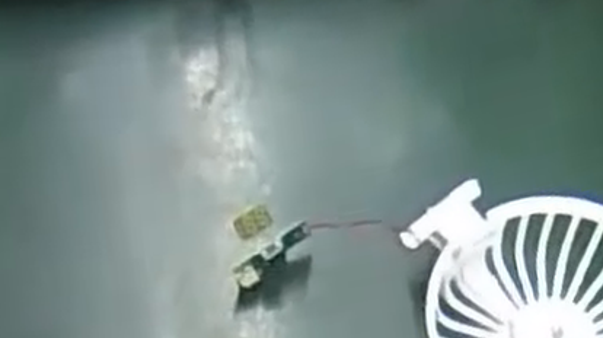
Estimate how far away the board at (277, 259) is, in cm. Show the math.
Edge pixels: (235, 288), (309, 226)
Physical size ≈ 3.3 cm
Apparent size = √((309 - 235)² + (288 - 226)²) = 97 px
Focal length ≈ 1150 px
Distance = focal length × physical size / apparent size = 1150 × 3.3 / 97 = 39.1 cm
